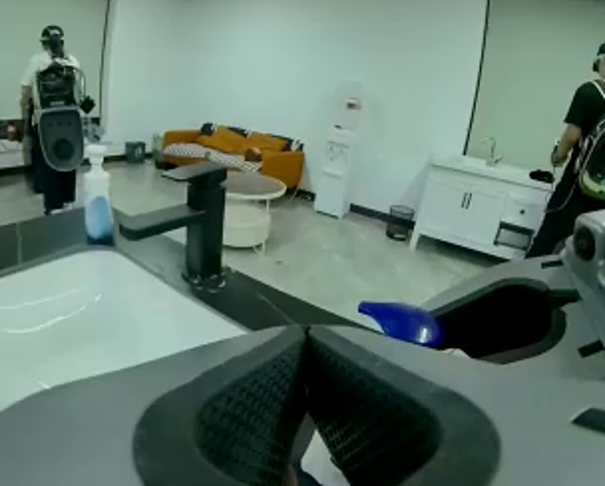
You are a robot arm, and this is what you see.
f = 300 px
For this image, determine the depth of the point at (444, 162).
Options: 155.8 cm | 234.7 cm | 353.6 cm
234.7 cm
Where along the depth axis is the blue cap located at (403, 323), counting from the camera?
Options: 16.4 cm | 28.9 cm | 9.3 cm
16.4 cm
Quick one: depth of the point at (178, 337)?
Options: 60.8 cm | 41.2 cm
41.2 cm
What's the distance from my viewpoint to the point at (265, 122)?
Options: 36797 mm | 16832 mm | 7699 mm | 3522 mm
3522 mm
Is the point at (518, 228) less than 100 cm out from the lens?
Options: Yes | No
No
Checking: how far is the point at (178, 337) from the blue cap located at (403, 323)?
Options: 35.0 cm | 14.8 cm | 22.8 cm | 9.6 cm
35.0 cm
